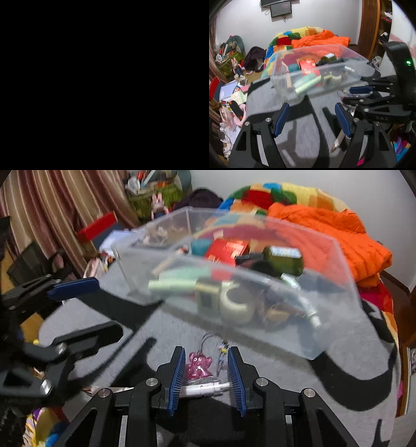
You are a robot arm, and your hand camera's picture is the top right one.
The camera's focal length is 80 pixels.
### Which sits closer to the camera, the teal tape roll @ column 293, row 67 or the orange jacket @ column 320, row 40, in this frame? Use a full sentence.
Between the teal tape roll @ column 293, row 67 and the orange jacket @ column 320, row 40, the one closer to the camera is the teal tape roll.

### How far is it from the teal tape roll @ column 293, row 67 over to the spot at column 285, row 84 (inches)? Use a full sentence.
A straight line from the teal tape roll @ column 293, row 67 to the spot at column 285, row 84 would be 5.1 inches long.

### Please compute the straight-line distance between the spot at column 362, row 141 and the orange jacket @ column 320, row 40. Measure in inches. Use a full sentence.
From the spot at column 362, row 141 to the orange jacket @ column 320, row 40 it is 26.6 inches.

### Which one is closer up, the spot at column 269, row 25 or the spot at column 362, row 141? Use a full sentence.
In the depth comparison of the spot at column 269, row 25 and the spot at column 362, row 141, the closer one is the spot at column 362, row 141.

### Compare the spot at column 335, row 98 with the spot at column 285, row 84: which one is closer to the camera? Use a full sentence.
Looking at the spot at column 335, row 98 and the spot at column 285, row 84, the camera sits closer to the spot at column 285, row 84.

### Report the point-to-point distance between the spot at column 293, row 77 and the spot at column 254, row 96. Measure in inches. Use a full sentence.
The distance from the spot at column 293, row 77 to the spot at column 254, row 96 is 6.2 inches.

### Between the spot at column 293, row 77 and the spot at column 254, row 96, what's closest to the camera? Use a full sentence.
Of the two, the spot at column 293, row 77 and the spot at column 254, row 96, the one nearest the camera is the spot at column 293, row 77.

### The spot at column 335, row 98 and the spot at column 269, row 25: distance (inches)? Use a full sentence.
The spot at column 335, row 98 and the spot at column 269, row 25 are 69.0 inches apart.

